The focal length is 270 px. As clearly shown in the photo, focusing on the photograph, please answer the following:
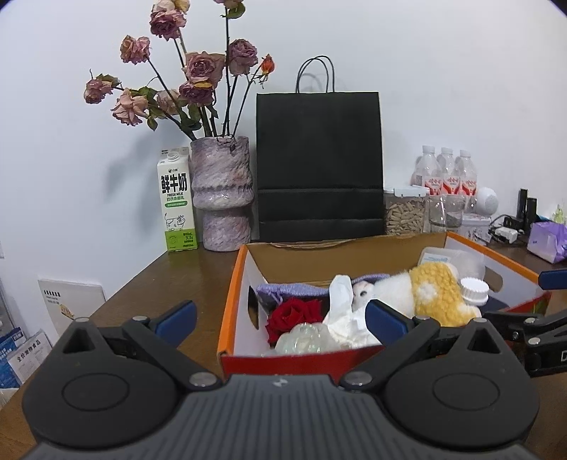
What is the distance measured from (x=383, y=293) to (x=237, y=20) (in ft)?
2.31

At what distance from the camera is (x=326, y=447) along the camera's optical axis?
0.123 feet

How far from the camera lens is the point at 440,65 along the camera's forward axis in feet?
1.66

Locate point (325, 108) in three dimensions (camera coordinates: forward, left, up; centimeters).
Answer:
(47.3, -8.7, 25.5)

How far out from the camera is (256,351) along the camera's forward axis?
0.20 metres

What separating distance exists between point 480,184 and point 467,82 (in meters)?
0.30

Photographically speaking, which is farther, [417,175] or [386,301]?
[417,175]

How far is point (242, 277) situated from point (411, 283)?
16.7 centimetres

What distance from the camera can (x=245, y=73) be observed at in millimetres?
417

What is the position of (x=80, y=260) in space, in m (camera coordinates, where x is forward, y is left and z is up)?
(0.714, 0.689, -0.081)

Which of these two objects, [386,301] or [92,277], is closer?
[386,301]

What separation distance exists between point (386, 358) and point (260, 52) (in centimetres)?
67.9

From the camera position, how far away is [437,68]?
0.51 metres

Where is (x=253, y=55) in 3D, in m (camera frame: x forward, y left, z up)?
(0.389, 0.049, 0.324)

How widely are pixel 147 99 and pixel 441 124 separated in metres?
0.70

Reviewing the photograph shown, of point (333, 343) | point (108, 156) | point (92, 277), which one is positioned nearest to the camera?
point (333, 343)

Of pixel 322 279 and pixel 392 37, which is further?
pixel 392 37

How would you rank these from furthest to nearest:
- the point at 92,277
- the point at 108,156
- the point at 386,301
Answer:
the point at 92,277, the point at 108,156, the point at 386,301

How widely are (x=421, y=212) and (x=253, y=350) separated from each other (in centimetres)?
48.1

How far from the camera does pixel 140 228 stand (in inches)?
26.41

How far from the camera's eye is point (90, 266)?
28.22 inches

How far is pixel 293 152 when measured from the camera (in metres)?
0.50

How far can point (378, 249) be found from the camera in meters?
0.37
